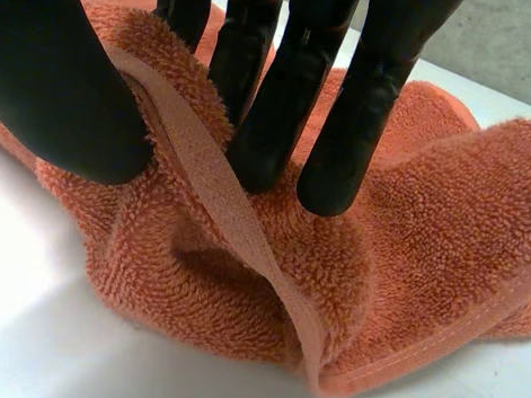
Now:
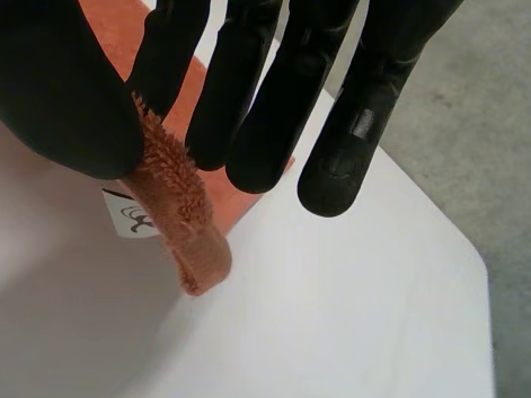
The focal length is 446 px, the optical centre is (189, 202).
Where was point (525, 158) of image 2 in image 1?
out of view
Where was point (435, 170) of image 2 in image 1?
out of view
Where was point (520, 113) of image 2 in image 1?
out of view
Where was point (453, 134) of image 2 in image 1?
out of view
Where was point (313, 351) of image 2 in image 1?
out of view
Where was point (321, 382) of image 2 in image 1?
out of view
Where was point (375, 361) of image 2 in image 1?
out of view
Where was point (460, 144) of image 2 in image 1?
out of view
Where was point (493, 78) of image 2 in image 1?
out of view
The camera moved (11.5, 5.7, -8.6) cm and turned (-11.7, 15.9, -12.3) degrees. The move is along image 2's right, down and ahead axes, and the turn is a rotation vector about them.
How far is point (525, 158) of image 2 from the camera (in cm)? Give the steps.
Same point in image 1: out of view, so can't triangulate
Estimated depth: about 61.0 cm
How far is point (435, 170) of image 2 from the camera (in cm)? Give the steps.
Same point in image 1: out of view, so can't triangulate
Estimated depth: about 67.5 cm
